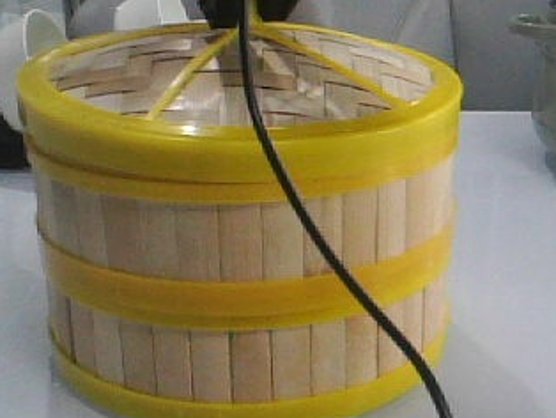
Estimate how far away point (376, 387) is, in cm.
41.3
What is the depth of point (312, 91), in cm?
38.6
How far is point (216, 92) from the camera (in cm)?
37.8
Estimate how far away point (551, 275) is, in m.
0.568
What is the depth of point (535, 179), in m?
0.749
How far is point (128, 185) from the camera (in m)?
0.361
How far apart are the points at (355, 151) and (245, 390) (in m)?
0.117
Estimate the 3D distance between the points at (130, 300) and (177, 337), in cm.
2.7
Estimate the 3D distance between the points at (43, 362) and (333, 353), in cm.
17.2
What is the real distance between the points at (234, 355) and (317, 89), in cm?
12.4
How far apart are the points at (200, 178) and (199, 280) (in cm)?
4.5
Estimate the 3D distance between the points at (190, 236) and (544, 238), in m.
0.343
